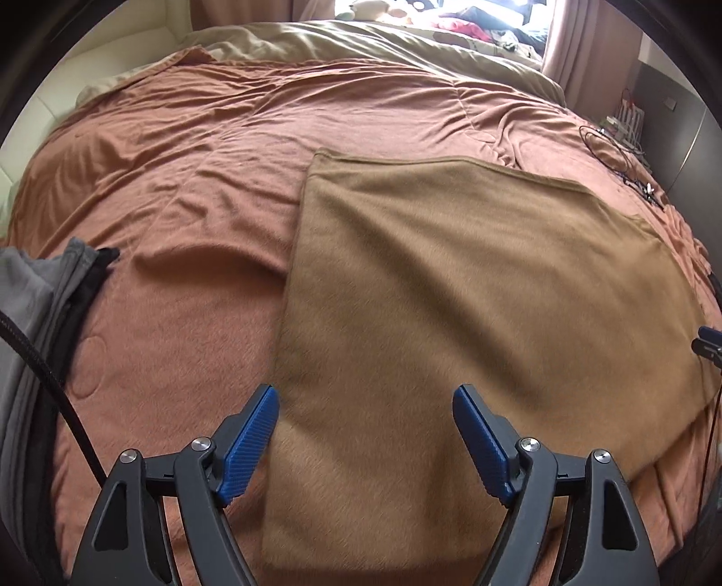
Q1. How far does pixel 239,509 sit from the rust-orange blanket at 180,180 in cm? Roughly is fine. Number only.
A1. 33

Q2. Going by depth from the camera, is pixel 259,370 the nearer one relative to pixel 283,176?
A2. Yes.

